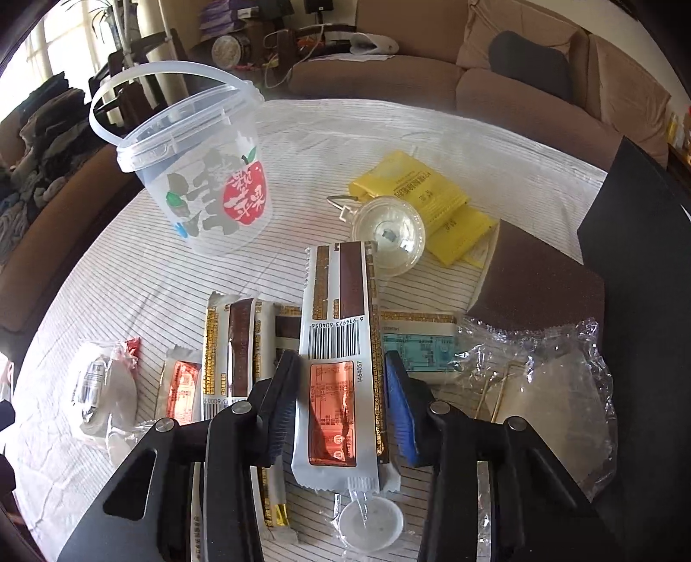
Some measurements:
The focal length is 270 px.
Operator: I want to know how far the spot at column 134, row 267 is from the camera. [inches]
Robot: 7.9 inches
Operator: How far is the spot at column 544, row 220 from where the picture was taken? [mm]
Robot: 187 millimetres
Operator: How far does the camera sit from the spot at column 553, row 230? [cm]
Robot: 18.0 centimetres
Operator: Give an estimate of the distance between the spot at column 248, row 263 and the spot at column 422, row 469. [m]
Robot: 0.171 metres
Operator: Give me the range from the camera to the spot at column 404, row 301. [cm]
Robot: 15.7 centimetres
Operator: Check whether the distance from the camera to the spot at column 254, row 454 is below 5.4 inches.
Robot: yes
